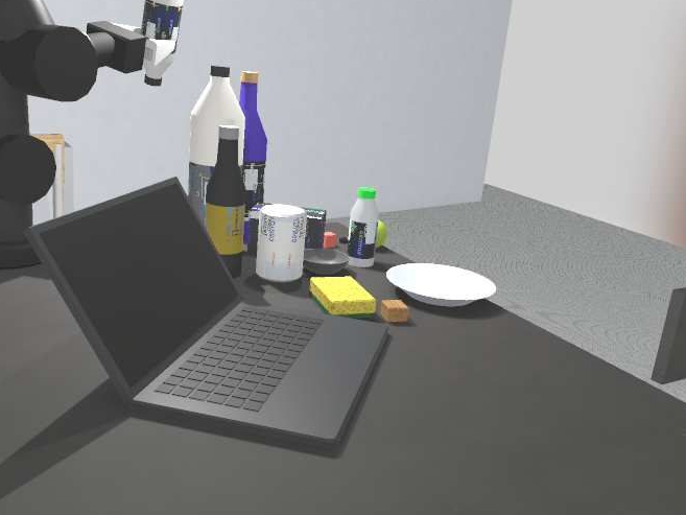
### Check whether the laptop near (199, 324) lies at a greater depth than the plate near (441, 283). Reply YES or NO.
NO.

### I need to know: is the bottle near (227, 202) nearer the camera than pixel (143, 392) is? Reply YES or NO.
NO.

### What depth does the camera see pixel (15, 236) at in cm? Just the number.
108.2

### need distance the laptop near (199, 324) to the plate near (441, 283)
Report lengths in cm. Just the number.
45.8

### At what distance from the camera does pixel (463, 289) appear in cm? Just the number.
116.3

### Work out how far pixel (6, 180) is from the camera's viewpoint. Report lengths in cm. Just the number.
103.1

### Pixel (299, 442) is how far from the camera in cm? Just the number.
68.0

